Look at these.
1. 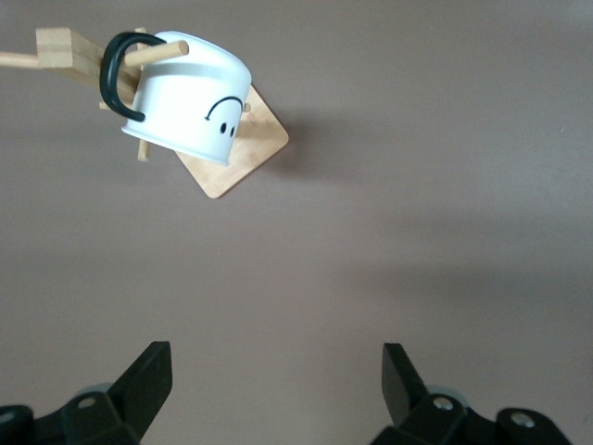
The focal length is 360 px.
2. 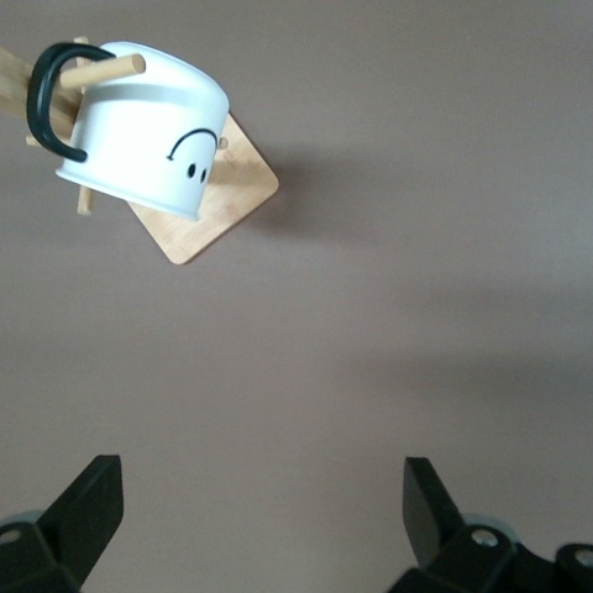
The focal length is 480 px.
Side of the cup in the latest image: left.
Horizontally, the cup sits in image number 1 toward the left.
